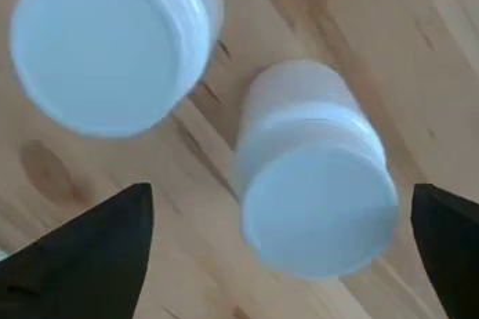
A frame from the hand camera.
<question>how should u move the fingers to reach the white cap @ 111,39 (side, height, depth)
Give it in inches.</question>
<answer>Left by 1.4 inches, up by 1.6 inches and back by 0.3 inches</answer>
